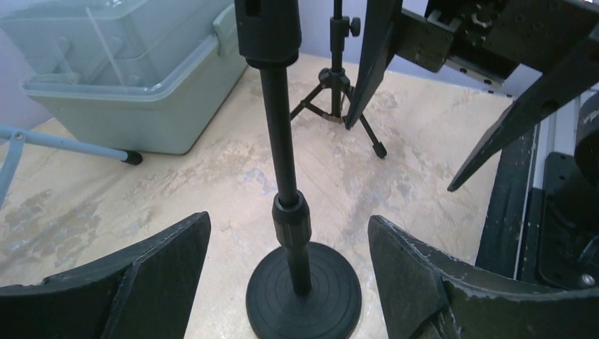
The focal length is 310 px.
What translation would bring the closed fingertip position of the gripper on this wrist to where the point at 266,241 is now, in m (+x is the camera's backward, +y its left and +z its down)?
(-0.193, 0.034, 0.054)

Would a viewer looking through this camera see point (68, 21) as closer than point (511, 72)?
No

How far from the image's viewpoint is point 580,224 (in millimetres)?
306

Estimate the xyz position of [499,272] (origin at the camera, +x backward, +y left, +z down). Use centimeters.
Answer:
(-30.1, -19.6, 10.1)

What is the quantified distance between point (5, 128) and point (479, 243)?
1.607ft

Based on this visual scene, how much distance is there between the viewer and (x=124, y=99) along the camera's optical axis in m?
0.364

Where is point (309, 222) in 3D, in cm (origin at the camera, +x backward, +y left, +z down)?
(-20.0, -0.4, 3.4)

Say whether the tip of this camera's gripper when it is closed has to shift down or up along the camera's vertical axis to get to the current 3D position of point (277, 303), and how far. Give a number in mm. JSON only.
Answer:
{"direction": "down", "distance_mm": 97}

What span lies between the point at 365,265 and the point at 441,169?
177mm

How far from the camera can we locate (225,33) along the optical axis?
47.5 centimetres

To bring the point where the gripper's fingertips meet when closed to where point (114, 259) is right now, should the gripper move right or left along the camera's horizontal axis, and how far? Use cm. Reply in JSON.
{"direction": "left", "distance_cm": 4.8}

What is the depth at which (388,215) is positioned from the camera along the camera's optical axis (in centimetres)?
35.5

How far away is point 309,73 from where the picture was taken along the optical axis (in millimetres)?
601

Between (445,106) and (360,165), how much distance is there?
20.2 centimetres

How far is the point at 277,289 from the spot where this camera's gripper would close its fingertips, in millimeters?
164

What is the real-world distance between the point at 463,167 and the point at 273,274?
195mm

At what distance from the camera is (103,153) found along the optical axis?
389 mm

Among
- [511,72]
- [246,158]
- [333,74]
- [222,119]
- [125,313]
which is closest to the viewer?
[125,313]

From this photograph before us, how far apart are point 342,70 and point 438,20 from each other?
204 millimetres

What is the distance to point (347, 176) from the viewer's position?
40.2 cm

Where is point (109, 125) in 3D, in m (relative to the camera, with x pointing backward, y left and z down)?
(-0.415, 0.266, -0.062)

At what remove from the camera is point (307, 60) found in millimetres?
645

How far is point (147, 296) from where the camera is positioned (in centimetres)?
8.8

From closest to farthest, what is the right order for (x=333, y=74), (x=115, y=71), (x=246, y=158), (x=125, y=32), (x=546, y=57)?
(x=546, y=57) → (x=125, y=32) → (x=115, y=71) → (x=333, y=74) → (x=246, y=158)

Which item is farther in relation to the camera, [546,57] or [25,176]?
[25,176]

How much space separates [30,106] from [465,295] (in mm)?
694

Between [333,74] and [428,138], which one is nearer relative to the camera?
[333,74]
